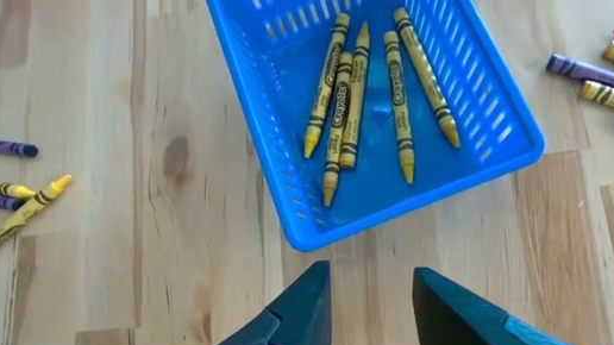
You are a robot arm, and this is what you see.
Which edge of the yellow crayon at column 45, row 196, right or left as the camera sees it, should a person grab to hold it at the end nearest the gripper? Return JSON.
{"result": "right"}
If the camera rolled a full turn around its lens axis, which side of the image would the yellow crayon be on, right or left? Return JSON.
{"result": "left"}
